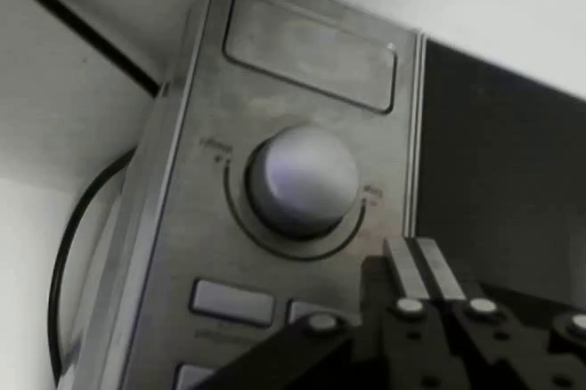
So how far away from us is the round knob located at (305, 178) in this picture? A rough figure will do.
About 17 cm.

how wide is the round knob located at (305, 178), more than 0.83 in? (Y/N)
Y.

